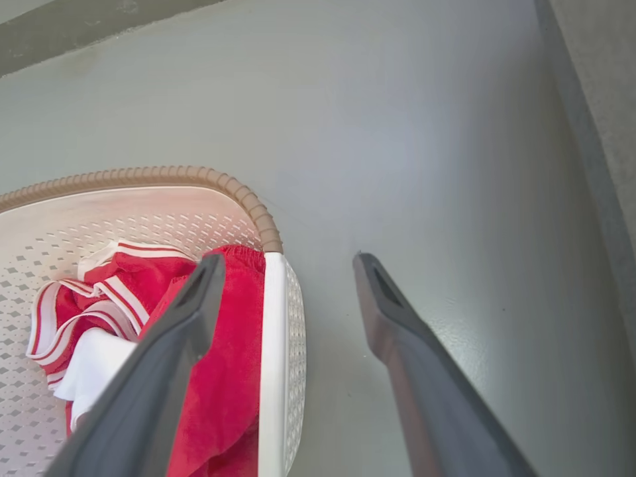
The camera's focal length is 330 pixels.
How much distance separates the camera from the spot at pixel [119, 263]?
Somewhere near 25.5 cm.
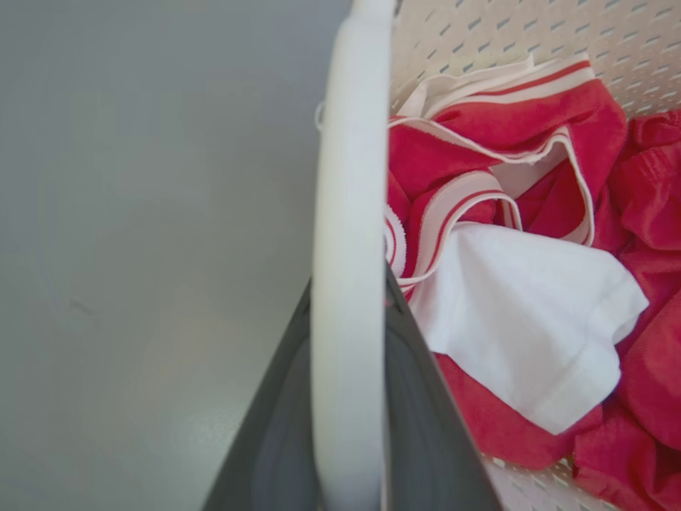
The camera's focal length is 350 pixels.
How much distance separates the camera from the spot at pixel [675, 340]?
Somewhere near 14.1 cm.
